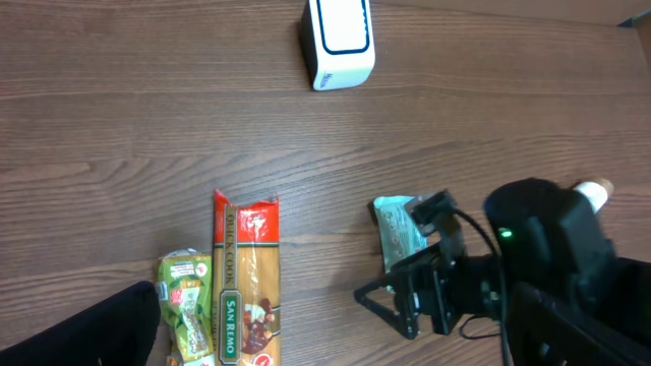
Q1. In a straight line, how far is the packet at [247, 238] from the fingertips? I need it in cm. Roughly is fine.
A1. Looks like 31 cm.

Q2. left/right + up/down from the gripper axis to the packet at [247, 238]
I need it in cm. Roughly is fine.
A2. Shift 9 cm left and 16 cm down.

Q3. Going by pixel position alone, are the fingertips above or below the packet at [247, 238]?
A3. In the image, the fingertips are below the packet at [247, 238].

